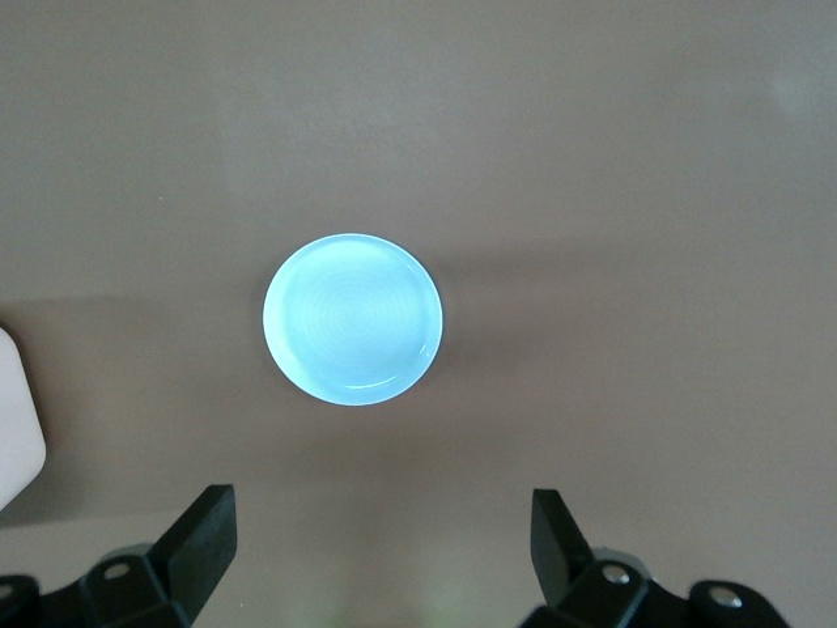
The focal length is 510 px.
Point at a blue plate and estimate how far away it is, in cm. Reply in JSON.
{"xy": [353, 306], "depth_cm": 53.6}
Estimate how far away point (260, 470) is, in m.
0.583
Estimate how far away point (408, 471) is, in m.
0.592
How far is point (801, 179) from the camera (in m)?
0.529
